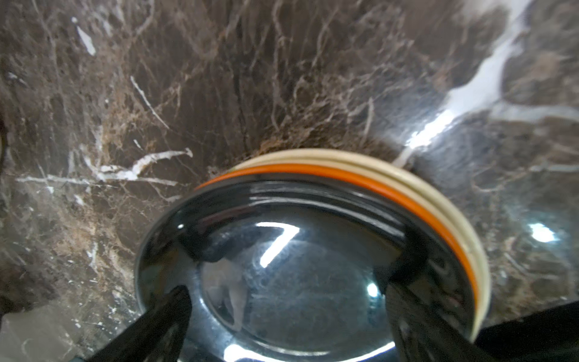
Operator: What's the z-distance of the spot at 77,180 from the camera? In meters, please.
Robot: around 0.14 m
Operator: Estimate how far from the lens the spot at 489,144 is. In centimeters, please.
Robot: around 8 cm
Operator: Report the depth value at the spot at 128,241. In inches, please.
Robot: around 6 in
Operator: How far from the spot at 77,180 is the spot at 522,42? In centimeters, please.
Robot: around 24 cm
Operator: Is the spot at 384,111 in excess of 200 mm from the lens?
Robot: no
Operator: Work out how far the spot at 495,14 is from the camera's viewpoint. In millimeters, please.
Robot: around 63 mm
